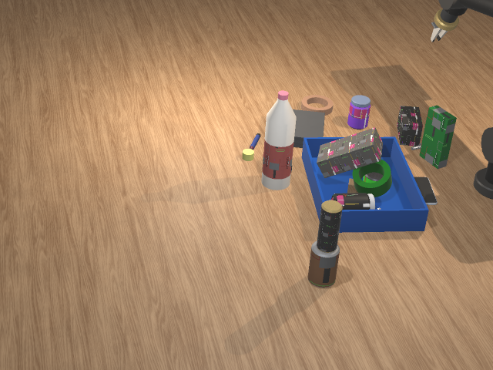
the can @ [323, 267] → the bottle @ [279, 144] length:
47 cm
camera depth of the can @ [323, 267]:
225 cm
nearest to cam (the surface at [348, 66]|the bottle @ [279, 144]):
The bottle @ [279, 144]
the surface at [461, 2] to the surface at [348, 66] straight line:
72 cm
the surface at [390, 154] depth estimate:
283 cm
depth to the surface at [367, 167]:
263 cm
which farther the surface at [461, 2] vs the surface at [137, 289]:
The surface at [461, 2]
